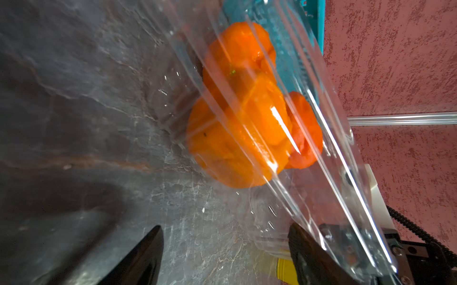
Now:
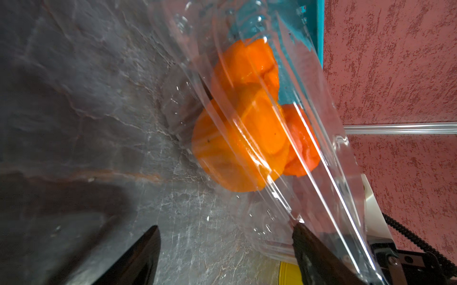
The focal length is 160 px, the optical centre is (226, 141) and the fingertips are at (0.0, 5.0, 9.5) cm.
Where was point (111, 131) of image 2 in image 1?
[90, 114]
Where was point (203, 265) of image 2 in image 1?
[199, 258]
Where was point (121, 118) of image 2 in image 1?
[101, 100]
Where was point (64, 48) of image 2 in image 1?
[27, 14]
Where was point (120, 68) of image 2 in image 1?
[98, 43]
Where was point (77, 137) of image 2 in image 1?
[48, 118]
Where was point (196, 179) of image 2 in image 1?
[190, 169]
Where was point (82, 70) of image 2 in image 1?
[51, 42]
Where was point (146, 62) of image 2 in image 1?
[129, 38]
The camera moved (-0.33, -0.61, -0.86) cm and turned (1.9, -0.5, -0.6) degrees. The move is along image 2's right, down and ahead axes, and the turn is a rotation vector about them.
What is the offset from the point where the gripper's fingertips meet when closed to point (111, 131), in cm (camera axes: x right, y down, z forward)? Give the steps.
Same point in image 1: (90, 114)
Lens distortion: small
With the camera's turn undone = (90, 114) rotated by (-1.9, 0.5, 0.6) degrees = (93, 118)
Disparity in x = 93 - 111 = -18 px
Pixels from centre = 93 - 226 = -133 px
Depth = (focal length · move right - pixels from centre · move ahead) / disparity = (160 · (-0.33) - (-133) · (-0.86)) / (-18) = (-52.8 - 114.38) / (-18) = -167.18 / (-18) = 9.3 cm
Right of the camera = (x - centre x) · depth / focal length = (111 - 226) · 9.3 / 160 = -6.7 cm
Down from the camera = (y - centre y) · depth / focal length = (131 - 141) · 9.3 / 160 = -0.6 cm
Offset = (right, down, depth) - fingertips = (-6.7, -0.6, 9.3) - (0.0, 5.0, 9.5) = (-6.7, -5.6, -0.2) cm
Would the fingertips close on that exact spot? no
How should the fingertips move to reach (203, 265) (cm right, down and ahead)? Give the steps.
Same point in image 1: (199, 258)
Lens distortion: small
With the camera's turn undone = (199, 258) rotated by (-1.9, 0.5, 0.6) degrees = (198, 266)
Disparity in x = 198 - 203 = -5 px, too small to triangulate
Estimated depth ≈ 17.3 cm
Right of the camera ≈ -2.5 cm
Down from the camera ≈ 12.6 cm
Offset = (right, down, depth) - fingertips = (-2.5, 12.6, 17.3) - (0.0, 5.0, 9.5) = (-2.5, 7.6, 7.8) cm
Would the fingertips close on that exact spot? no
